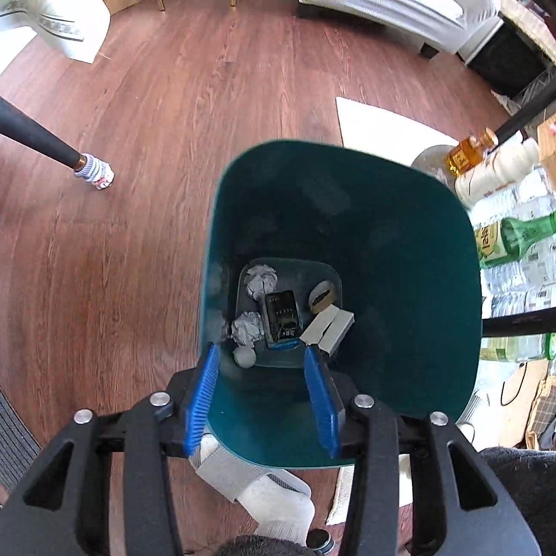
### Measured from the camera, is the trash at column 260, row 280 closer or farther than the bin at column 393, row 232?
farther

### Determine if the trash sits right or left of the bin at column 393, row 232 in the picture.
left

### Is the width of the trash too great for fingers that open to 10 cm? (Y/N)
N

